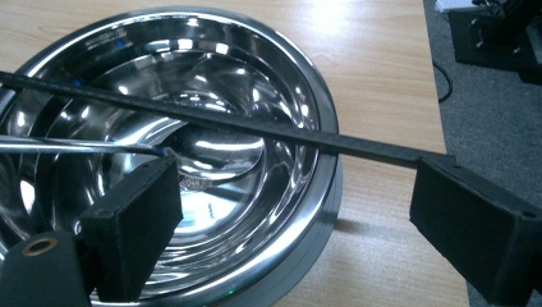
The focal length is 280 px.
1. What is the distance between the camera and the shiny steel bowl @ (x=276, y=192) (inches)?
4.8
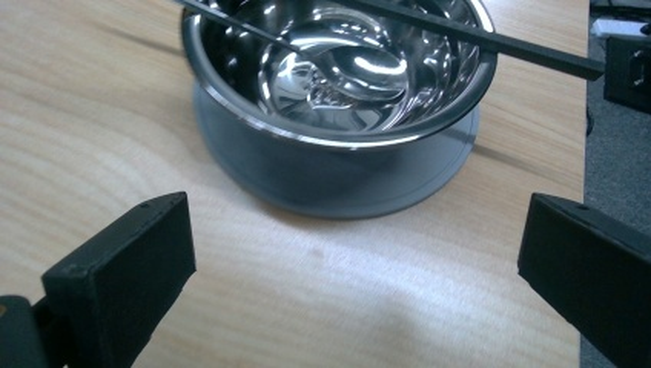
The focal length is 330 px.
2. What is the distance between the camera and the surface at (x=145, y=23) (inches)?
8.1
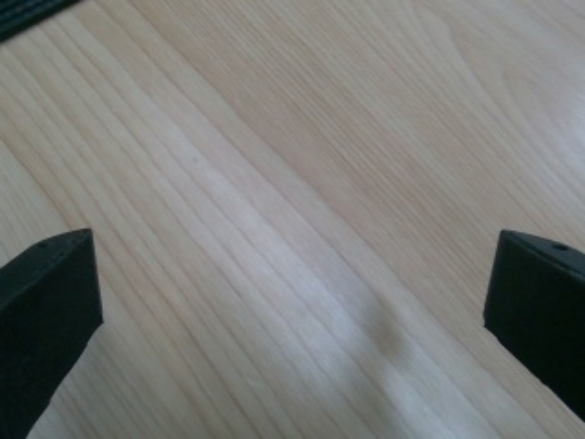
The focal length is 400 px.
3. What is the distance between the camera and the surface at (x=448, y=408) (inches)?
4.8
